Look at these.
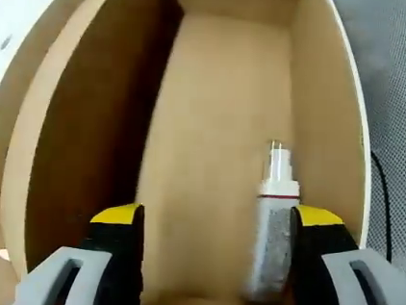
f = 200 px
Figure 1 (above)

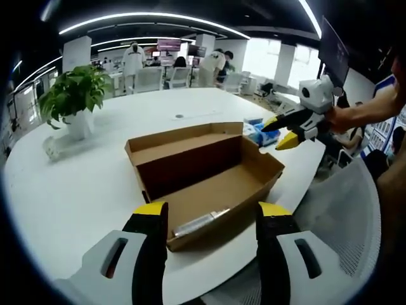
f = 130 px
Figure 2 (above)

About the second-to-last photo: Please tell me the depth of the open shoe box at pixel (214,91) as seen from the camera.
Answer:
~173 millimeters
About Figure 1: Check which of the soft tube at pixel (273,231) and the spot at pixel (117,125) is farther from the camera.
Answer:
the spot at pixel (117,125)
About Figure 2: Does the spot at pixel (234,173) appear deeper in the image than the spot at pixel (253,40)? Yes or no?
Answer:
no
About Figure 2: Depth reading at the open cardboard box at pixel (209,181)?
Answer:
~335 millimeters
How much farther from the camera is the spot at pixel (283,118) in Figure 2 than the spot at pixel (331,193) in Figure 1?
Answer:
179 millimeters
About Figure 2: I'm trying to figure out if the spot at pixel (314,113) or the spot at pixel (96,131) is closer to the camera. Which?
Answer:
the spot at pixel (314,113)
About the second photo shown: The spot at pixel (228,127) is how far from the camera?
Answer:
~425 millimeters
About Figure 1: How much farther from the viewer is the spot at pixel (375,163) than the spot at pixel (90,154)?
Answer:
~45 millimeters
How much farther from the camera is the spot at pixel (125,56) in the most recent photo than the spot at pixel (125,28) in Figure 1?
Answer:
1675 millimeters
